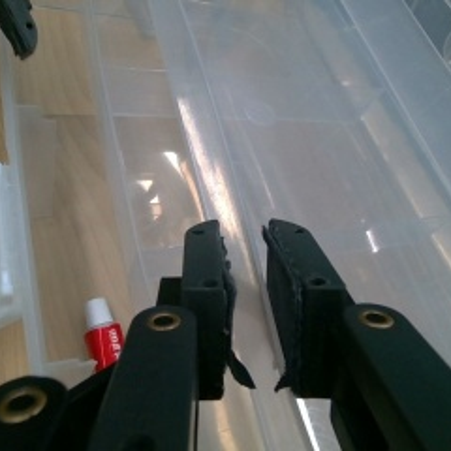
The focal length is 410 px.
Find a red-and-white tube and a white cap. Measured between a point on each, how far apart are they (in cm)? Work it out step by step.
Red-and-white tube: pixel (104, 337), depth ≈ 22.6 cm
White cap: pixel (98, 312), depth ≈ 23.4 cm
Difference across the image ≈ 1.3 cm
Depth difference = 23.4 - 22.6 = 0.8 cm
Distance = √(difference across the image² + depth difference²) = √(1.3² + 0.8²) = 1.5 cm
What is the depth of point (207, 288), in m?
0.079
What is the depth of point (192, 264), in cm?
8.8
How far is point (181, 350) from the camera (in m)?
0.064
